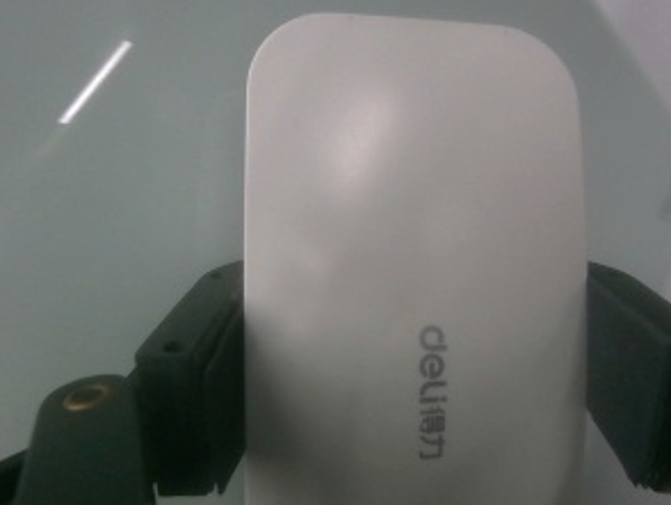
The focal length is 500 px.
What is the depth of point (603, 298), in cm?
8.2
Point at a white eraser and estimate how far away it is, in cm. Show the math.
Position in the image: (414, 202)
Opposite edges: (245, 275), (585, 275)
Size in the image = 585 - 245 = 340 px
Real size ≈ 5.8 cm
Depth = focal length · real size / size in the image = 500 · 5.8 / 340 = 8.5 cm
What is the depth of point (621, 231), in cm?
17.0
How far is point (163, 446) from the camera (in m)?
0.067
